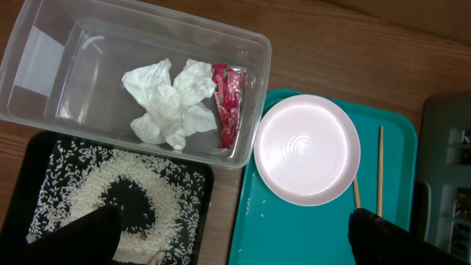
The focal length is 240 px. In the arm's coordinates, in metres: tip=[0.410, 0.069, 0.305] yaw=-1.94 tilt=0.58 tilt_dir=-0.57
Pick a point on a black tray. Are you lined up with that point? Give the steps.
Black tray: pixel (18, 219)
Where the gripper would land: (211, 174)
Offset right in the image ≈ -0.284 m
Offset up in the image ≈ -0.068 m
Image right, in the arm's axes = (cos(yaw), sin(yaw)) = (cos(-1.94), sin(-1.94)) = (-0.361, -0.933)
Image up, in the arm's axes = (-sin(yaw), cos(yaw)) = (0.933, -0.361)
Move = offset right * image right + offset up * image up = -0.284 * (-0.361, -0.933) + (-0.068) * (0.933, -0.361) = (0.039, 0.290) m
New position = tip + move = (0.410, 0.069) + (0.039, 0.290) = (0.449, 0.359) m
Length of the move = sqrt(0.039^2 + 0.290^2) = 0.293 m
Lined up (within 0.02 m)? 0.293 >= 0.02, so no
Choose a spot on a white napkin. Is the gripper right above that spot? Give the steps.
White napkin: pixel (175, 118)
Where the gripper would land: (211, 174)
Offset right in the image ≈ -0.057 m
Offset up in the image ≈ 0.085 m
Image right, in the arm's axes = (cos(yaw), sin(yaw)) = (cos(-1.94), sin(-1.94)) = (-0.361, -0.933)
Image up, in the arm's axes = (-sin(yaw), cos(yaw)) = (0.933, -0.361)
Move = offset right * image right + offset up * image up = -0.057 * (-0.361, -0.933) + 0.085 * (0.933, -0.361) = (0.100, 0.022) m
New position = tip + move = (0.410, 0.069) + (0.100, 0.022) = (0.510, 0.091) m
Length of the move = sqrt(0.100^2 + 0.022^2) = 0.102 m
Lined up (within 0.02 m)? 0.102 >= 0.02, so no
